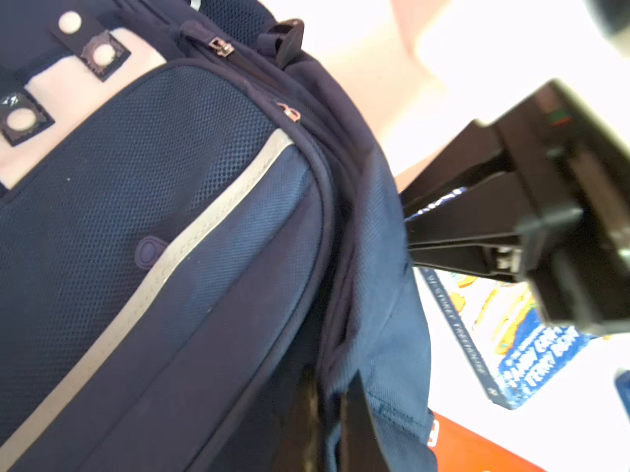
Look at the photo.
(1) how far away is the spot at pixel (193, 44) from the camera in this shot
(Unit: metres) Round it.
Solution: Around 0.17 metres
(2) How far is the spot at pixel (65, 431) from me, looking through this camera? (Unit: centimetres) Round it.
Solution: Around 9 centimetres
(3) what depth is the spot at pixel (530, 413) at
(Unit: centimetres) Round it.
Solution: Around 25 centimetres
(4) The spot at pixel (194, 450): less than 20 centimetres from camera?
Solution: Yes
